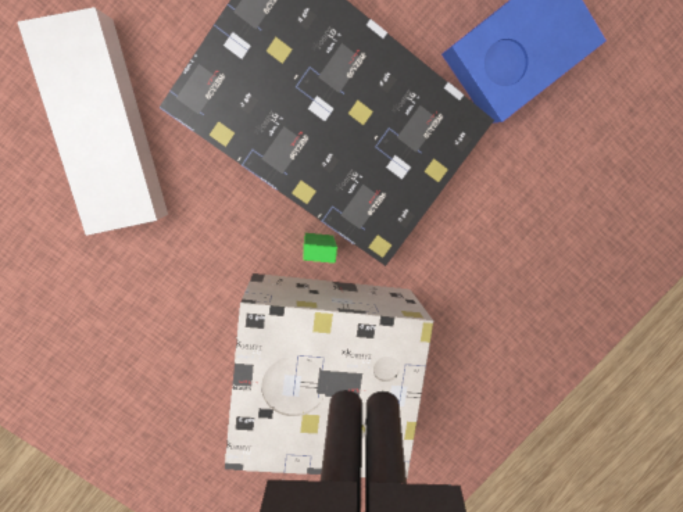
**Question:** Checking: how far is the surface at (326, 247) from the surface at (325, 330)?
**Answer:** 2.3 in

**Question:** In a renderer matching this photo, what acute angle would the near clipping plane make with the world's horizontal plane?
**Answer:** 13 deg

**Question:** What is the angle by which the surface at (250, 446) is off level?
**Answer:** 0 deg

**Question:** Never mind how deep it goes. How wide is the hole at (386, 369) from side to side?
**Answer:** 0.7 in

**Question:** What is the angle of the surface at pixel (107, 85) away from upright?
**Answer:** 90 deg

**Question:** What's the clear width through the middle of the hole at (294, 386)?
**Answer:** 1.8 in

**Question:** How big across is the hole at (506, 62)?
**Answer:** 1.3 in

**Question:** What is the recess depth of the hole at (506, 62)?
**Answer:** 0.2 in

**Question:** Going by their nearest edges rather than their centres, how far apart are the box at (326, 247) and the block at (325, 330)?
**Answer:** 1.0 in

